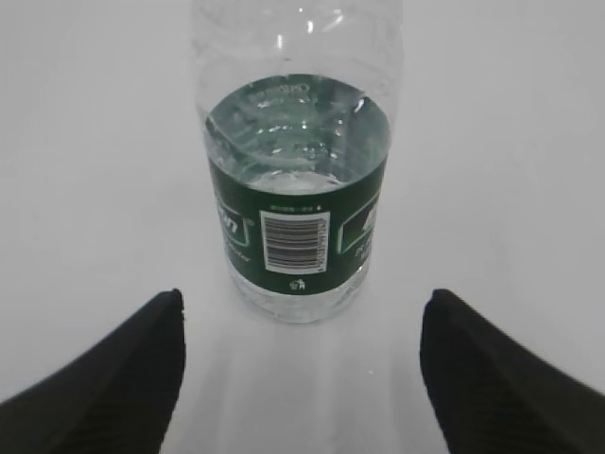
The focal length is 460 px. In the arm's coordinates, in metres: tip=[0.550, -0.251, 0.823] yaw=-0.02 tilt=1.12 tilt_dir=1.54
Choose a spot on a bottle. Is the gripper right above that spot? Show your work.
Bottle: pixel (328, 63)
Going straight down, the gripper lands at: (296, 394)
Error right in the image ≈ 0.026 m
Error up in the image ≈ 0.235 m
Image right, in the arm's axes = (cos(yaw), sin(yaw)) = (cos(-0.02), sin(-0.02)) = (1.000, -0.020)
Image up, in the arm's axes = (-sin(yaw), cos(yaw)) = (0.020, 1.000)
Move = error right * image right + error up * image up = 0.026 * (1.000, -0.020) + 0.235 * (0.020, 1.000) = (0.031, 0.234) m
Goal = tip + move = (0.550, -0.251) + (0.031, 0.234) = (0.581, -0.017) m
Distance to move = sqrt(0.031^2 + 0.234^2) = 0.236 m
Lined up (within 0.02 m)? 0.236 >= 0.02, so no
